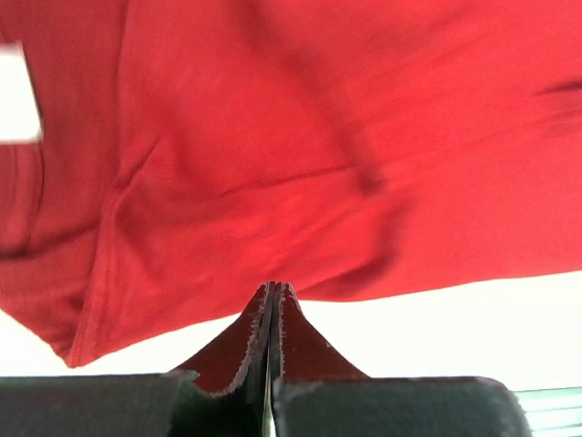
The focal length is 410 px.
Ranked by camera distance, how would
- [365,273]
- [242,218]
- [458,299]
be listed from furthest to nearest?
[458,299] → [365,273] → [242,218]

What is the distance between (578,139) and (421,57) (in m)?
0.11

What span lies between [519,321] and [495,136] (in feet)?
0.52

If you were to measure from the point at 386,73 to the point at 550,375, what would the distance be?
0.31 meters

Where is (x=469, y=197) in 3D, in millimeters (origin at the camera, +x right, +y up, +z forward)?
(92, 11, 206)

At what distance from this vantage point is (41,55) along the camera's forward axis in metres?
0.14

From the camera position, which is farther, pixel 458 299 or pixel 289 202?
pixel 458 299

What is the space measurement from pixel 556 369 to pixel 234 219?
0.31 metres

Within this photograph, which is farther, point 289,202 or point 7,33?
point 289,202

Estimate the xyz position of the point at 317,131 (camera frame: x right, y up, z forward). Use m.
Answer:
(0.011, 0.037, 0.173)

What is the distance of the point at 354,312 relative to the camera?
0.24 meters

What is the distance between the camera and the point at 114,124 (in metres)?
0.15

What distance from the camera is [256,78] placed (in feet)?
0.51

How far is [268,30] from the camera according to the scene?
149mm

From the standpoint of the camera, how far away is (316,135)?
0.17 metres

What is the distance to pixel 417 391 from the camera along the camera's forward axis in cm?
3.3

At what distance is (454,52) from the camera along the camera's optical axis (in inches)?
6.59

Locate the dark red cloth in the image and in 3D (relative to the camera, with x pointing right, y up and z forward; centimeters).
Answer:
(324, 121), at (1.4, 4.1, 17.2)
